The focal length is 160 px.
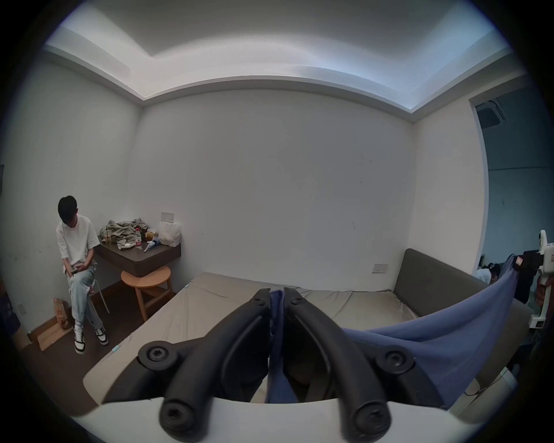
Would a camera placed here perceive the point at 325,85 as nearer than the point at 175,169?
Yes

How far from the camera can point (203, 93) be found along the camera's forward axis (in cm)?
127.1

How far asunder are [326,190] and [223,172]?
0.900 meters

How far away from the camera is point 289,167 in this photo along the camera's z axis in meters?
1.315

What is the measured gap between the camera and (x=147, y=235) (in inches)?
52.35

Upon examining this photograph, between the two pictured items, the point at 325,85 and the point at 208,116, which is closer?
the point at 325,85

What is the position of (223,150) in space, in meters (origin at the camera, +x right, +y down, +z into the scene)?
(-0.481, -0.640, 1.330)

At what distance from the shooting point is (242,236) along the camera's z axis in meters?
1.408

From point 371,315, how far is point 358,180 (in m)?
1.121

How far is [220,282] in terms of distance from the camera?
133.0 centimetres

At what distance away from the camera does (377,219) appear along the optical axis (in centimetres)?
131.2

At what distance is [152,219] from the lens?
4.783ft

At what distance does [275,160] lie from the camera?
4.316ft

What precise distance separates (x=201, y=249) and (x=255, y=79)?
1671 mm

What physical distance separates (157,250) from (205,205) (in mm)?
598

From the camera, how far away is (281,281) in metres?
1.435

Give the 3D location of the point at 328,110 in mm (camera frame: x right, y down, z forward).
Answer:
(466, -1018, 1226)

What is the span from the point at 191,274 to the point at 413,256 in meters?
2.184

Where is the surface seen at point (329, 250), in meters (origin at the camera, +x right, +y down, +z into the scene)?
(0.451, 0.249, 1.373)

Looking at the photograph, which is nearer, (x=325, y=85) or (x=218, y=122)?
(x=325, y=85)

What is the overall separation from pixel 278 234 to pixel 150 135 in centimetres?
184.9
